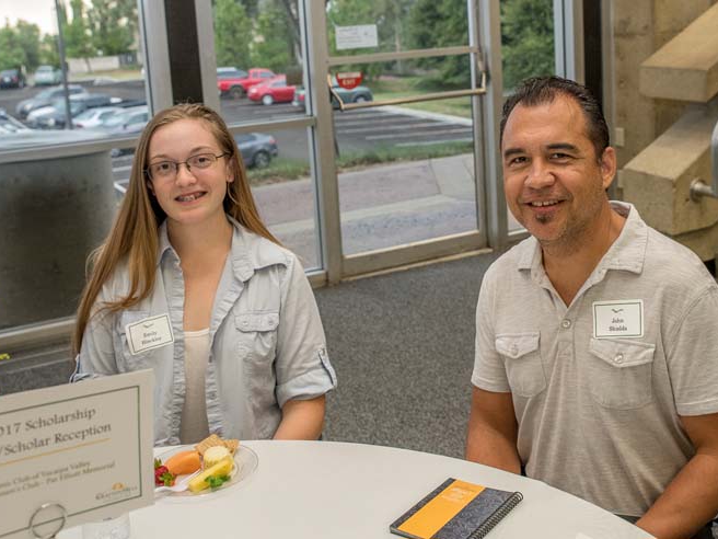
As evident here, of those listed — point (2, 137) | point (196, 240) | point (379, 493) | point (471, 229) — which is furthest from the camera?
point (471, 229)

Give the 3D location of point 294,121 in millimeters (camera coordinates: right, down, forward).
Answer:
(-337, -780, 5078)

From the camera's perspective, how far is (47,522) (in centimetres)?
124

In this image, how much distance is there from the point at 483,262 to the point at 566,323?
3838 millimetres

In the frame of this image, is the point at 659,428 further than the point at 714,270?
No

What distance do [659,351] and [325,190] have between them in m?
3.66

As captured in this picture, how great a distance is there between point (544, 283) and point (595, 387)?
213 millimetres

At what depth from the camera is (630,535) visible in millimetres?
1369

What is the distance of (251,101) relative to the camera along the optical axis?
4999mm

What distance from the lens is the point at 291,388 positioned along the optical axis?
7.04 feet

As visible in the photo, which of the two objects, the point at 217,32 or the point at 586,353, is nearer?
the point at 586,353

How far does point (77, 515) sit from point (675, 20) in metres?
5.03

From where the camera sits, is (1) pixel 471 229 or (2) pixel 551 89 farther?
(1) pixel 471 229

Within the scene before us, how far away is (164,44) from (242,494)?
3.53m

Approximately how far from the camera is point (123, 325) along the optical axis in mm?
2113

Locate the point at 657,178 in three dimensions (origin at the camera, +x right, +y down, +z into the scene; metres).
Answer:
(1.50, -0.46, 4.86)

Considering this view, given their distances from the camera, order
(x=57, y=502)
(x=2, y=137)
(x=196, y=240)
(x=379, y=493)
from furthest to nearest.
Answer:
(x=2, y=137) > (x=196, y=240) > (x=379, y=493) > (x=57, y=502)

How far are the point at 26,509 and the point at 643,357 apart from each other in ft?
3.37

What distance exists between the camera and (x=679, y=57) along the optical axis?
16.6 feet

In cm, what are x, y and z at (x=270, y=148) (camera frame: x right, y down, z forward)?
(-47, -64, 515)

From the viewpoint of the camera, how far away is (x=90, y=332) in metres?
2.15

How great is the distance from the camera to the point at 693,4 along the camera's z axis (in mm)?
5471

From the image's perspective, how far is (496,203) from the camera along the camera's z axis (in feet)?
18.9
